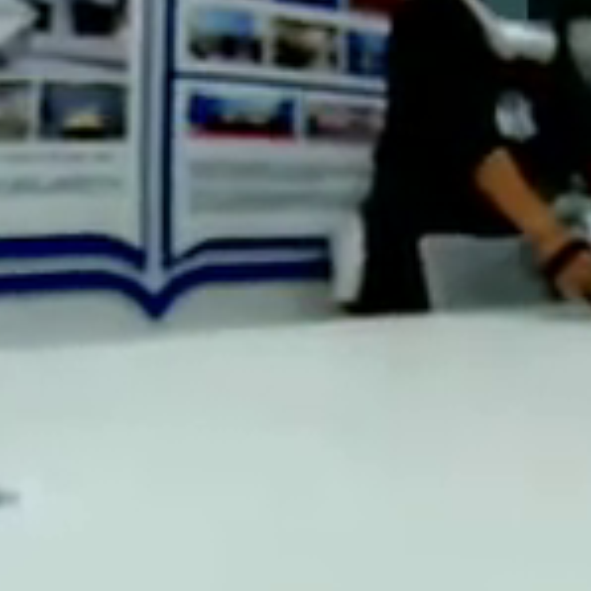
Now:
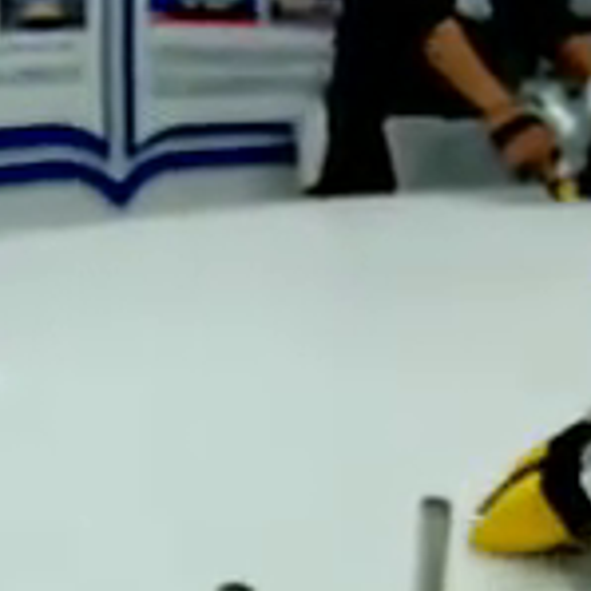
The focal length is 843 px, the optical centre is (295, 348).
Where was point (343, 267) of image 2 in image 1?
[377, 389]
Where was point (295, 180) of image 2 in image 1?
[330, 296]
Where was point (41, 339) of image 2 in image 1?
[79, 455]
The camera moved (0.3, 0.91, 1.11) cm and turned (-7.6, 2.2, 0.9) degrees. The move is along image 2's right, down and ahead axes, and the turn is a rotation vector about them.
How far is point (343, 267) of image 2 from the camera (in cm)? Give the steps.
Match in image 1: (377, 389)
Lens distortion: small
Corrected for the turn = (377, 389) rotated by (7.6, -2.2, -0.9) degrees = (344, 276)
Parallax in y = 276 − 267 = 9 px, too small to triangulate
Estimated depth ≈ 90.0 cm
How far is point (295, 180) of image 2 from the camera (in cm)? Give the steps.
Match in image 1: (330, 296)
Lens distortion: small
Corrected for the turn = (330, 296) rotated by (7.6, -2.2, -0.9) degrees = (296, 182)
Parallax in y = 182 − 180 = 2 px, too small to triangulate
Estimated depth ≈ 273.6 cm
